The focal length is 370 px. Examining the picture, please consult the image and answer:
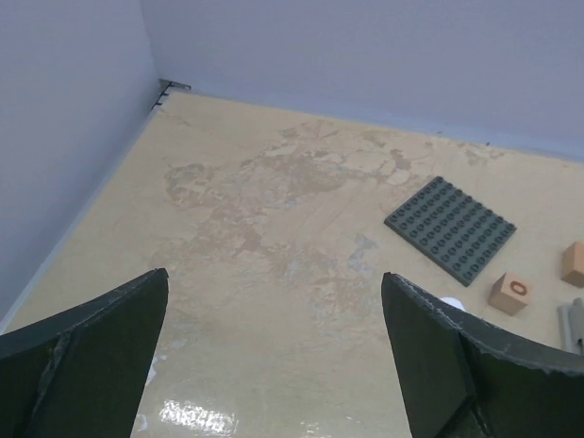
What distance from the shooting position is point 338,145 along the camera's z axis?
578mm

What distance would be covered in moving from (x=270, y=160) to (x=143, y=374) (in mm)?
444

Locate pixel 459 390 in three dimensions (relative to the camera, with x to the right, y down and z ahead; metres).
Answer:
(0.038, 0.038, 0.081)

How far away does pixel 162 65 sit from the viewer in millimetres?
652

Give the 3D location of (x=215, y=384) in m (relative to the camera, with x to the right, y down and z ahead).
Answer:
(-0.072, 0.157, 0.347)

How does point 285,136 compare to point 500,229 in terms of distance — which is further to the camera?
point 285,136

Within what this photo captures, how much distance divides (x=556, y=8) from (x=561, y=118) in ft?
0.58

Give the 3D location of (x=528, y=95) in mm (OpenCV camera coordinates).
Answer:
(370, -192, 567)

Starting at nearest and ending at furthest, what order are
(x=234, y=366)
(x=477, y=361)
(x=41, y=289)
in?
1. (x=477, y=361)
2. (x=234, y=366)
3. (x=41, y=289)

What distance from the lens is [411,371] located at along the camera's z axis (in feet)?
0.37

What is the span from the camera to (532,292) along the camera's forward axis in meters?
0.43

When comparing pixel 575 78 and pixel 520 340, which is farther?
pixel 575 78

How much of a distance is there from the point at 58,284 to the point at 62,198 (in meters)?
0.13

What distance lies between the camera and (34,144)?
0.41 metres

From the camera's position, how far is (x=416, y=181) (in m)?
0.54

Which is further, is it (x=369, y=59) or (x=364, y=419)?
(x=369, y=59)

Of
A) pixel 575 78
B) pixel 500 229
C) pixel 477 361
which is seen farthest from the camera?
pixel 575 78

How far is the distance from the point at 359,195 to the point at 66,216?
39.3cm

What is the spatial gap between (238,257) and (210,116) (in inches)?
11.00

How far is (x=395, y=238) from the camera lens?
0.47 m

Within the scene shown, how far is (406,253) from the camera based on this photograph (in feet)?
1.50

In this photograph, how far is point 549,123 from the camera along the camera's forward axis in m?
0.59

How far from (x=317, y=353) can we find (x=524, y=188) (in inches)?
16.21
